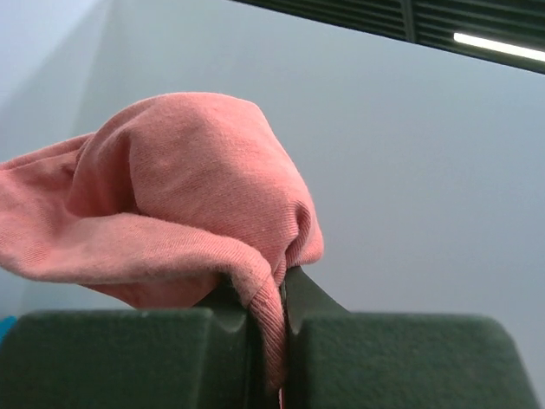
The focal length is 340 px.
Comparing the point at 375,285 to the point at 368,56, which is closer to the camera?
the point at 375,285

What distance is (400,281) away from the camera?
0.531m

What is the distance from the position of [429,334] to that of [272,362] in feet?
0.166

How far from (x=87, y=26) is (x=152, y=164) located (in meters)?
0.917

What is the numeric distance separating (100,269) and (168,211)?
0.024 metres

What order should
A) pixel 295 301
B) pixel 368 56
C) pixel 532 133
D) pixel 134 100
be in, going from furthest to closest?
pixel 134 100 > pixel 368 56 > pixel 532 133 > pixel 295 301

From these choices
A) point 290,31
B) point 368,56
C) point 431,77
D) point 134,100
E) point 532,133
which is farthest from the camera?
point 134,100

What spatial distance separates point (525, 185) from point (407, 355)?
0.573 m

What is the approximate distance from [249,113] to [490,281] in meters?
0.507

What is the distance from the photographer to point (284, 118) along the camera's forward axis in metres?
0.638

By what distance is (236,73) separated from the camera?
689 mm

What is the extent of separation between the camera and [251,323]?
66mm

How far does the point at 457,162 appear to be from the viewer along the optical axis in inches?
20.45

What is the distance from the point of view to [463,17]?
2392mm

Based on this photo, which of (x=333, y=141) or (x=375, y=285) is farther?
(x=333, y=141)

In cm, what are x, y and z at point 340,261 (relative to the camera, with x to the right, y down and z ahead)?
(11.4, 9.5, 57.1)

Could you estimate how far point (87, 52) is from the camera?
2.745 feet

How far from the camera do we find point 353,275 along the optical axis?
0.560 metres

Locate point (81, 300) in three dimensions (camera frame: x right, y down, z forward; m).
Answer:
(-0.495, 0.249, 0.877)

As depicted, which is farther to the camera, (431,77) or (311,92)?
(311,92)

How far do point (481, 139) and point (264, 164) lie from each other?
525mm

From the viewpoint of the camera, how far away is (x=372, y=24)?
2867 millimetres

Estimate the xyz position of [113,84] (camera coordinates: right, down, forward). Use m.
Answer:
(-0.381, -0.288, 0.816)
